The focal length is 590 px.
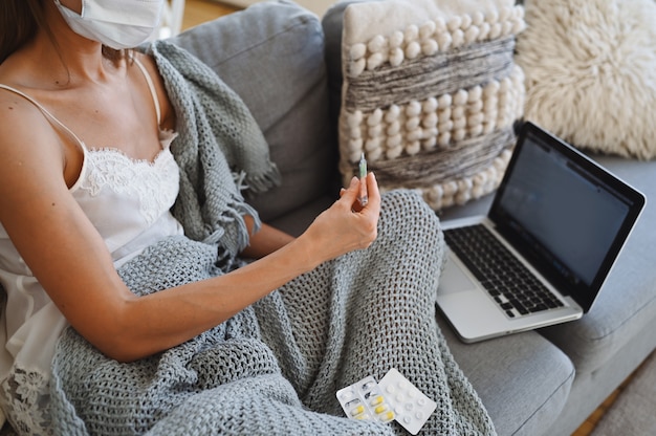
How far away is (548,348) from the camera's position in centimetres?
110

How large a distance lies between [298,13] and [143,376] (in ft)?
2.87

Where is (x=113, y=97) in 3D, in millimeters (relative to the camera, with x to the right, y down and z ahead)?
(-358, -200, 978)

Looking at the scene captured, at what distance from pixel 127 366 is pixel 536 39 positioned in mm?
1233

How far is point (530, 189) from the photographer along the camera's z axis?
4.10ft

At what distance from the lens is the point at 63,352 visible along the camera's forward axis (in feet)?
2.71

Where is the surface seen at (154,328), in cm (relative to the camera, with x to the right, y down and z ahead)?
(-24, 15, 82)

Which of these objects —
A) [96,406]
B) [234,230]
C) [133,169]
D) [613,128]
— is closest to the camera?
[96,406]

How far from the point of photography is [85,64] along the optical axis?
0.93m

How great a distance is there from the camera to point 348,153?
1291 millimetres

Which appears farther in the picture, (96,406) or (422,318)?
(422,318)

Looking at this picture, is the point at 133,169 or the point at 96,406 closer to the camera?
the point at 96,406

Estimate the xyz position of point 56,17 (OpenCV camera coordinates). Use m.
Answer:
(-0.40, -0.29, 0.85)

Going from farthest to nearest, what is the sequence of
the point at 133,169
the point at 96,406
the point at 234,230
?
the point at 234,230
the point at 133,169
the point at 96,406

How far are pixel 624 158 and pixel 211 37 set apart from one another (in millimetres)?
1085

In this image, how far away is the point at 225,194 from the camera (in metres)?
1.12

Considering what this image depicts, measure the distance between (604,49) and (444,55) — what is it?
46 centimetres

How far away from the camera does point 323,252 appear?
90 centimetres

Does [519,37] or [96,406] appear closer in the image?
[96,406]

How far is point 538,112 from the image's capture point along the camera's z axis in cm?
147

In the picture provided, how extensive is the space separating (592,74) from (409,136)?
0.52m

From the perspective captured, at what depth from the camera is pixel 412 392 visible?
918mm

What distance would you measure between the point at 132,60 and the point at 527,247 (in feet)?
2.87
